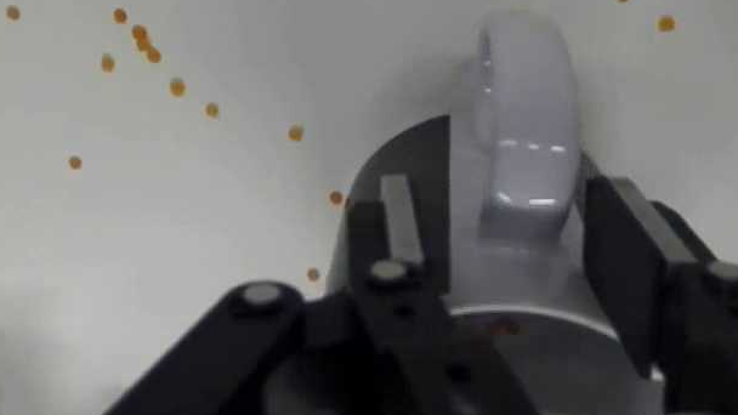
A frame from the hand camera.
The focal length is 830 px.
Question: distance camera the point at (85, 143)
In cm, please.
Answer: 26.1 cm

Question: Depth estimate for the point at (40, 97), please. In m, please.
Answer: 0.255 m

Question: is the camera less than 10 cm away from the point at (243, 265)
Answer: nope

